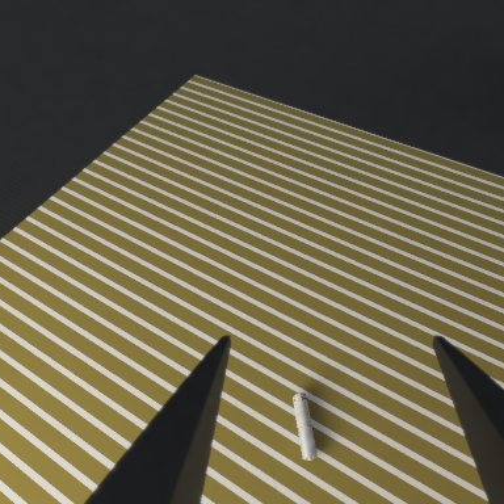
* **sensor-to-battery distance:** 29.5 cm
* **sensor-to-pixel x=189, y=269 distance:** 38.7 cm
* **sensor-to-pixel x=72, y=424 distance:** 31.1 cm
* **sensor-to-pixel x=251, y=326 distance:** 35.2 cm
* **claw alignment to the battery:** left 0.7 cm / down 15.0 cm
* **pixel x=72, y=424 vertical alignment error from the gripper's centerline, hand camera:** down 16.1 cm
